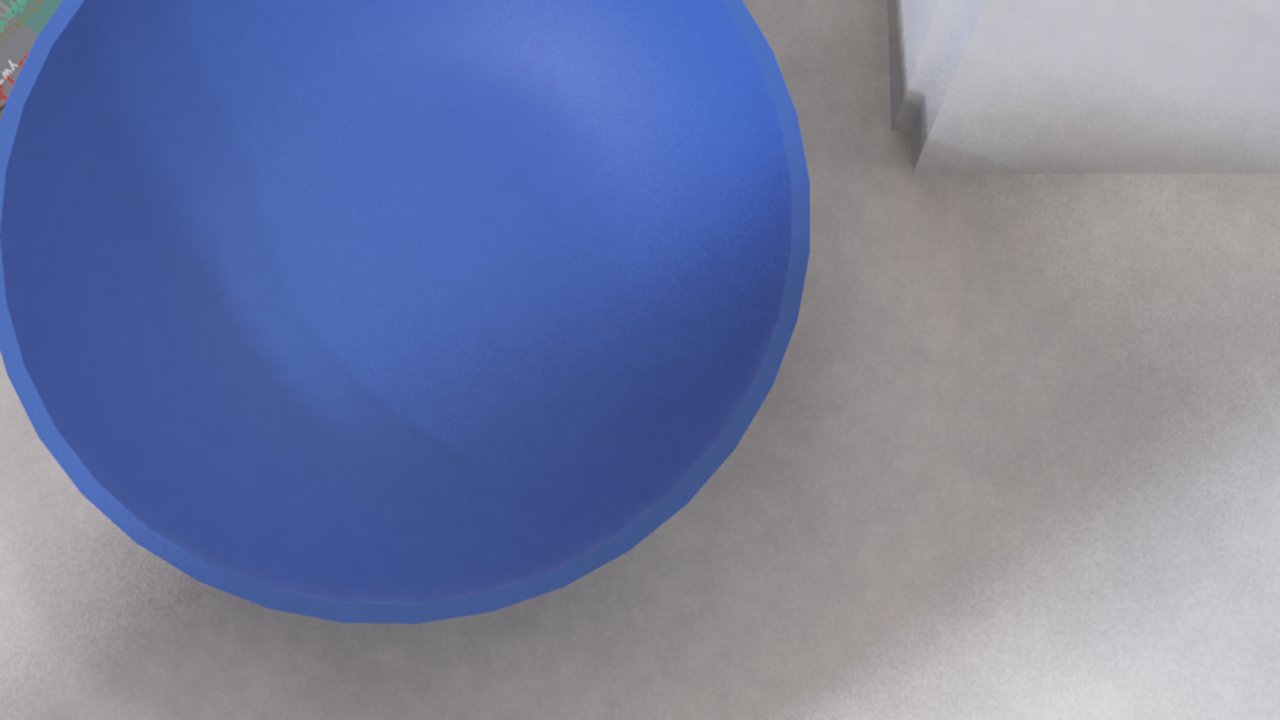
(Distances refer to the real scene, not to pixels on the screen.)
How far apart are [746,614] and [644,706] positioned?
2.4 cm

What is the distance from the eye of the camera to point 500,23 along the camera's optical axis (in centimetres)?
37.0

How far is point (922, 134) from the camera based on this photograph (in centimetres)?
36.1

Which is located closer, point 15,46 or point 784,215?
point 784,215

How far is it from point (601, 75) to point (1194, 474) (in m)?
0.126

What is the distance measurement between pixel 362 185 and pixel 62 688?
0.102 meters

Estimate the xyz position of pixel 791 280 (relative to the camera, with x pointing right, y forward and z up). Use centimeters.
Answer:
(2.4, 32.9, 1.3)

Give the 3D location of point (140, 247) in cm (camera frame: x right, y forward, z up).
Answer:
(-8.7, 35.9, 2.0)

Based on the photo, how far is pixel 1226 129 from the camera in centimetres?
35.1

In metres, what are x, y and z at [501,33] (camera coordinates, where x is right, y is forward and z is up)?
(-0.025, 0.370, 0.059)

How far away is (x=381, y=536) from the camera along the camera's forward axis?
34.6 cm

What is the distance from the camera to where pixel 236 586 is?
12.50 inches

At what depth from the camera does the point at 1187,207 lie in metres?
0.374

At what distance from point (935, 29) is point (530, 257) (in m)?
0.084

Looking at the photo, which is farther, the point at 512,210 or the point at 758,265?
the point at 512,210

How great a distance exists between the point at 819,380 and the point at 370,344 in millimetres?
80

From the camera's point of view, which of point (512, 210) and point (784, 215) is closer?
point (784, 215)

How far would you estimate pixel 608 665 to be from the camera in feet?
1.163

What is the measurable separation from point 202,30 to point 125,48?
0.048ft

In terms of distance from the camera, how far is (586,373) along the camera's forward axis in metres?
0.362

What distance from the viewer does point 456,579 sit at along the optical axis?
1.096 feet
